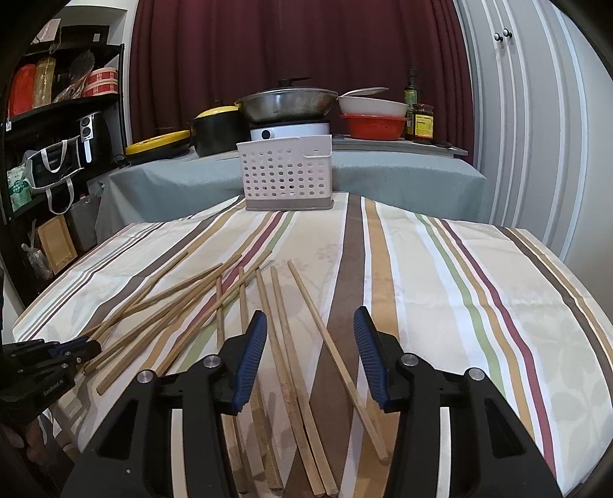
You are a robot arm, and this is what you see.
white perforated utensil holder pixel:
(286, 174)
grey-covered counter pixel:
(402, 169)
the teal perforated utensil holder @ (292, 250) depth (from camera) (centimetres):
Teal perforated utensil holder not found.
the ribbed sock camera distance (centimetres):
No ribbed sock visible.
